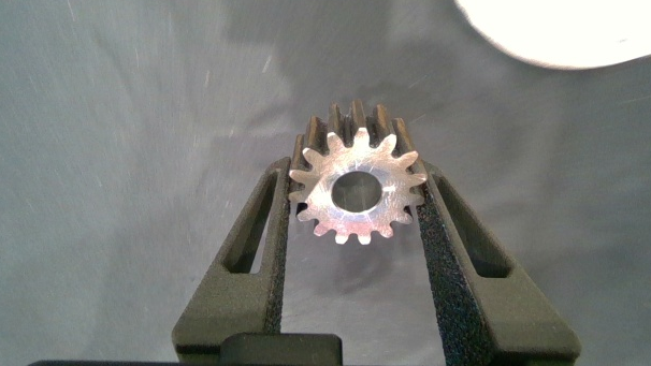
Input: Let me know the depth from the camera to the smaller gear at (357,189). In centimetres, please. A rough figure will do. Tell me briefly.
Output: Somewhere near 11 cm.
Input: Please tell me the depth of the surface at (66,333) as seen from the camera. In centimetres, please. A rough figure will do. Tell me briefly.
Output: The depth is 20 cm.
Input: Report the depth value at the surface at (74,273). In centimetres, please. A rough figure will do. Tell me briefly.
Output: Estimated at 18 cm.
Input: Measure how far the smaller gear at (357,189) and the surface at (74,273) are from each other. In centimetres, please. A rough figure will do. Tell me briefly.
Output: About 16 cm, straight-line.
